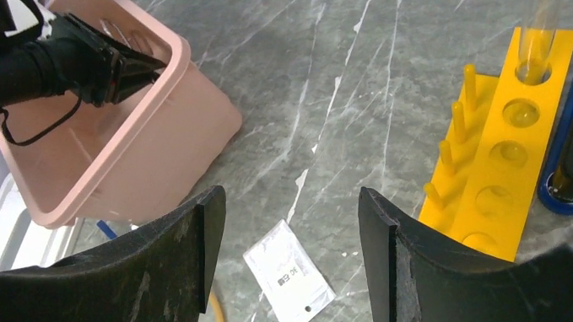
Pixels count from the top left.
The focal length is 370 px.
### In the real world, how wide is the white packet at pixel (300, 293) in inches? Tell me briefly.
2.3 inches, roughly.

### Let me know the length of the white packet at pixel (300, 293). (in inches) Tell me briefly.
About 3.7 inches, I think.

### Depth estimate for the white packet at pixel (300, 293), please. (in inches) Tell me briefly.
13.8 inches from the camera.

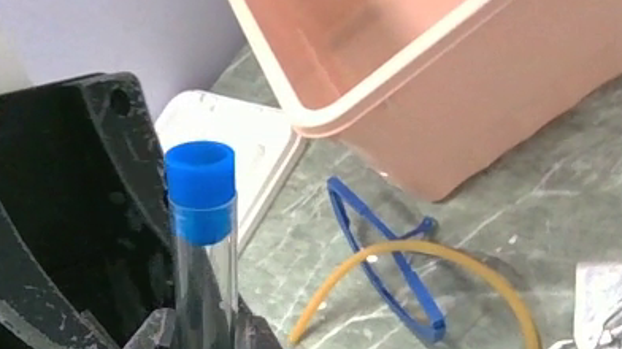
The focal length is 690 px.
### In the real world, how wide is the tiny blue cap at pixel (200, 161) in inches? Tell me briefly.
0.5 inches, roughly.

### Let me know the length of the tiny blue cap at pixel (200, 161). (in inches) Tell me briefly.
About 0.7 inches, I think.

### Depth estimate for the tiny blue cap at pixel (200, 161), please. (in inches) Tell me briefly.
4.9 inches from the camera.

